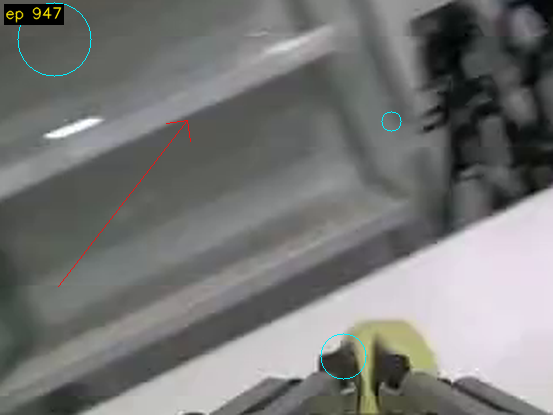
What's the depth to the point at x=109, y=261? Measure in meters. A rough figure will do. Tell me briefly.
The camera is 1.4m from the point at x=109, y=261.

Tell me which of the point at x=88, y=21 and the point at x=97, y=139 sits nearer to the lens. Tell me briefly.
Pretty sure it's the point at x=97, y=139.

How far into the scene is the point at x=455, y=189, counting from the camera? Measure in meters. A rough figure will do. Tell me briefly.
It's about 1.4m away.

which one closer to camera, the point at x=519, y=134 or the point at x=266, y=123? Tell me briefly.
It looks like the point at x=519, y=134 is nearer.

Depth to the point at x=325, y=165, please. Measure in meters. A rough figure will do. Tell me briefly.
Looks like 1.5m.

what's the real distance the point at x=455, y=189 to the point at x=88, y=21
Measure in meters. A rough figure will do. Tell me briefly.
approx 1.0m

